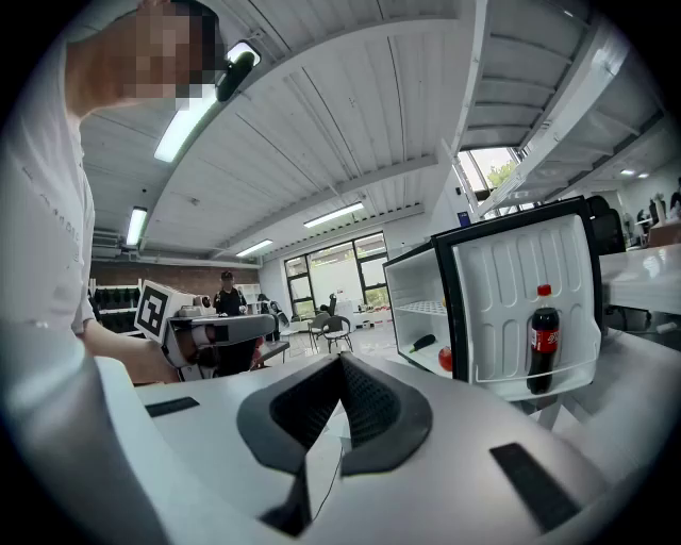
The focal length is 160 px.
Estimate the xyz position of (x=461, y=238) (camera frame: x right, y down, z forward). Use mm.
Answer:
(269, -76, 310)

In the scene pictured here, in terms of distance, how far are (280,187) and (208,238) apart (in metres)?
2.43

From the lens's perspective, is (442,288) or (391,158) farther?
(391,158)

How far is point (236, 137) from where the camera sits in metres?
1.20

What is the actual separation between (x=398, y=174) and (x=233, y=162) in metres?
2.28

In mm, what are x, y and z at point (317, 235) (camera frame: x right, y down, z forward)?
(-641, -977, 4171)

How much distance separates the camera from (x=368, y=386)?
0.07 meters

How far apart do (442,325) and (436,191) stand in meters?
3.10

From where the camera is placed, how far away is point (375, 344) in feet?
9.49

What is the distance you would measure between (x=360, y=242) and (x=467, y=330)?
3712mm

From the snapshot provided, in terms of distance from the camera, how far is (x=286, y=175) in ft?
6.62

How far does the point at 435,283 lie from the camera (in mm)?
683

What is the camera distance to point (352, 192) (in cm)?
246.6

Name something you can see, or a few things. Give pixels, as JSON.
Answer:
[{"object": "red cap", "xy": [544, 290]}]

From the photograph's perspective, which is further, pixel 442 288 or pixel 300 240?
pixel 300 240

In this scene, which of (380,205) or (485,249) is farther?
(380,205)

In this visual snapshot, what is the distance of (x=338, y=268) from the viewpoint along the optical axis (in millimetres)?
4005

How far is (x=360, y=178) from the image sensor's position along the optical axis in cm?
235.4
